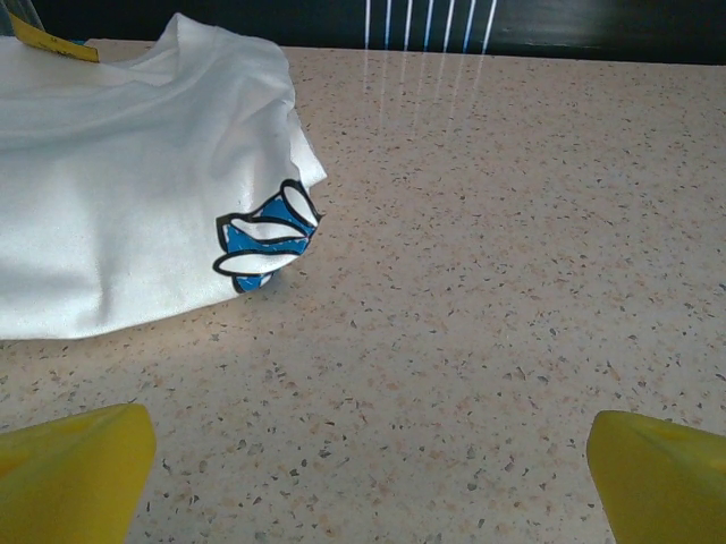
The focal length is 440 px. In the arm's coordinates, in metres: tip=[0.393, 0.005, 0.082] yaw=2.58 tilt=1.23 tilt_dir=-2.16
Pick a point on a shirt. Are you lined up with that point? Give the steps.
Shirt: pixel (126, 215)
Where the gripper would land if it went straight down: (357, 522)
Gap right in the picture ≈ -0.095 m
Gap up in the picture ≈ 0.095 m
Picture right, in the arm's axes = (cos(yaw), sin(yaw)) = (cos(2.58), sin(2.58)) = (-0.846, 0.533)
Picture up, in the arm's axes = (-sin(yaw), cos(yaw)) = (-0.533, -0.846)
Move = gap right × picture right + gap up × picture up = -0.095 × (-0.846, 0.533) + 0.095 × (-0.533, -0.846) = (0.030, -0.131) m
Target = tip + move = (0.393, 0.005) + (0.030, -0.131) = (0.423, -0.126) m
Distance to move = √(0.030² + (-0.131)²) = 0.134 m
Lined up (within 0.02 m)? 0.134 ≥ 0.02, so no
